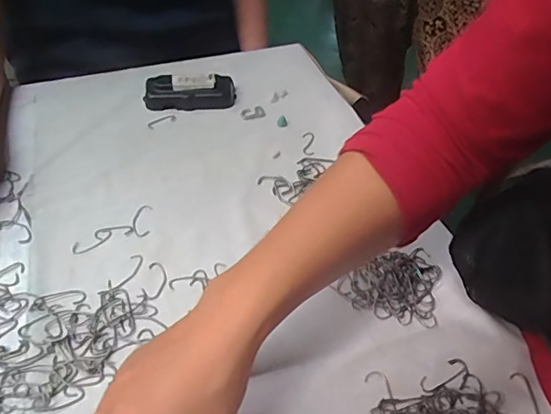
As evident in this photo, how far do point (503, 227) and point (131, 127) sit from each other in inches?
15.95

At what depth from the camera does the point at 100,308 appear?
0.387m

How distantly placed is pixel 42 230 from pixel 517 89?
399mm

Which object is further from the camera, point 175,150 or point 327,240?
point 175,150

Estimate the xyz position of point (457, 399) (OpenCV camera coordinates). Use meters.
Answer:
(0.129, 0.137, 0.349)

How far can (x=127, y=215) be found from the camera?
1.519 ft

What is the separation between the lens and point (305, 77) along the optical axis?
64.8cm

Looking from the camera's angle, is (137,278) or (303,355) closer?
(303,355)

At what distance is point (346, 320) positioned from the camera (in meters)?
0.394

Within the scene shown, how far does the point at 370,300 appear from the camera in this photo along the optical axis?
406 mm

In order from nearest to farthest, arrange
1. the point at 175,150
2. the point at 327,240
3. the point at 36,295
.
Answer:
1. the point at 327,240
2. the point at 36,295
3. the point at 175,150

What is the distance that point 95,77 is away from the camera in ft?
2.051

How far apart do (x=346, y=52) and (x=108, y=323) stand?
1.005m

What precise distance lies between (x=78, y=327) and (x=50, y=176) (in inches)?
7.35

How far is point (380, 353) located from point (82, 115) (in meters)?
0.422

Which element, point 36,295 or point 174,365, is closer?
point 174,365

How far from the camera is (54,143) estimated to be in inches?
20.92

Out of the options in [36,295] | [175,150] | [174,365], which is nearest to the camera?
[174,365]

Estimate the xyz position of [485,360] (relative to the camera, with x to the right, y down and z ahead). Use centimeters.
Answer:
(15.7, 11.5, 36.8)

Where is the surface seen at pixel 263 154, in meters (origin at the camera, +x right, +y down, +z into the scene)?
(-0.013, -0.058, 0.541)

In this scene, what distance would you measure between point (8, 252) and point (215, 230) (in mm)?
183

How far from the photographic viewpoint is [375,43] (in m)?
1.172

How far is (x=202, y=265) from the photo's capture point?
0.424m
